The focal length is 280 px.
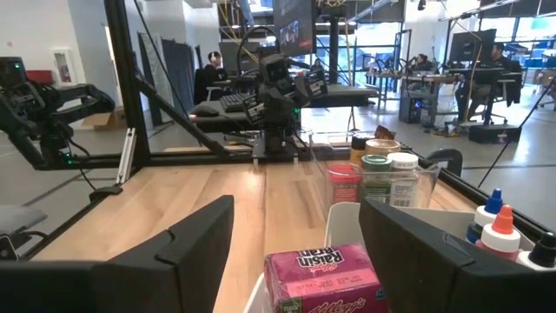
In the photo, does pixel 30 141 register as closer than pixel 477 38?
Yes

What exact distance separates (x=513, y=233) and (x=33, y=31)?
5382mm

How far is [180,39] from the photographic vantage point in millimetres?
4839

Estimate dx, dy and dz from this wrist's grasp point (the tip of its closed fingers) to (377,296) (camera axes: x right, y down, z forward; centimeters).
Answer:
(4.9, 6.2, 5.6)

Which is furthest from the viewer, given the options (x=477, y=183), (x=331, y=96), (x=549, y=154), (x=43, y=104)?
(x=549, y=154)

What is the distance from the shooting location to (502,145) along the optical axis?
3.683 meters

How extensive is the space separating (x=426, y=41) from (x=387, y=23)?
685mm

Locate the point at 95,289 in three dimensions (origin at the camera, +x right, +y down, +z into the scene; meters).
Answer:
(-0.024, 0.017, 0.037)

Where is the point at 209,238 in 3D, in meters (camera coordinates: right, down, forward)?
(-0.018, 0.022, 0.079)

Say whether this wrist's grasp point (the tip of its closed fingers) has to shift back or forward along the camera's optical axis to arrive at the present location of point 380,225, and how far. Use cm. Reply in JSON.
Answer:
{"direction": "back", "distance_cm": 2.1}

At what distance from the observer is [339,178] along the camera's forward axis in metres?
0.429

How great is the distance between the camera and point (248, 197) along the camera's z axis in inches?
22.32

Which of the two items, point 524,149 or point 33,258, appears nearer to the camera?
point 33,258

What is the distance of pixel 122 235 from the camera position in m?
0.450

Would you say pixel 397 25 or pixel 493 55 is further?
pixel 397 25

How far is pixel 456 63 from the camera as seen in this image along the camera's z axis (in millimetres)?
4144

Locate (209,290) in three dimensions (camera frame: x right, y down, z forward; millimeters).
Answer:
(-19, 38, 80)

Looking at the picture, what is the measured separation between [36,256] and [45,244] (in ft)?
0.083

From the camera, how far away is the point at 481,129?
12.478 feet

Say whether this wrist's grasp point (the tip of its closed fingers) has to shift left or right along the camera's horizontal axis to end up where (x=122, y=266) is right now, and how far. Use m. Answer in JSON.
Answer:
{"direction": "left", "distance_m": 0.034}

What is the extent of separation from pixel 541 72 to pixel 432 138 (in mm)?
2146

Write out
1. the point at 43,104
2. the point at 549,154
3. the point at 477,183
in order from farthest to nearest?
the point at 549,154
the point at 477,183
the point at 43,104

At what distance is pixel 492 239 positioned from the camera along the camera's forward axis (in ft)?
0.838

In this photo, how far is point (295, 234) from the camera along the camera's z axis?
1.435 feet

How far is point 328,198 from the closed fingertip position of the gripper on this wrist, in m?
0.365

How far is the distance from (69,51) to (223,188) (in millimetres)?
4797

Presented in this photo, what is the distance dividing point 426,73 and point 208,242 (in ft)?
16.873
